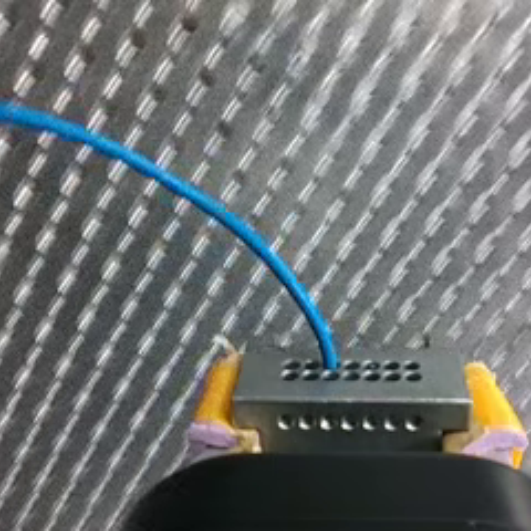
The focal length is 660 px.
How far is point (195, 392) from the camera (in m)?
0.327
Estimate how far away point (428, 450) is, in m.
0.117
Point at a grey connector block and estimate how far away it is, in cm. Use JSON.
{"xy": [348, 408], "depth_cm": 11.4}
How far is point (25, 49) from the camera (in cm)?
24.6
